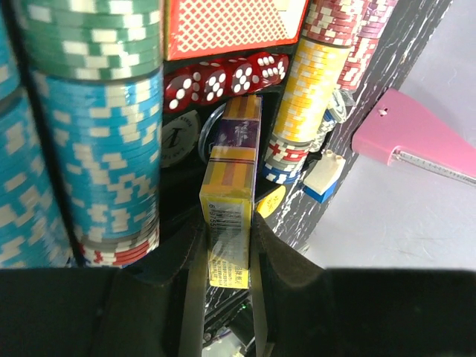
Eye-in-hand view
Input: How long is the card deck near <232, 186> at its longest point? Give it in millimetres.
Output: 101 millimetres
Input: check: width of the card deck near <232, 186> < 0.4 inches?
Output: no
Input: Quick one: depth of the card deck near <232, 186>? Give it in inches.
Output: 4.5 inches
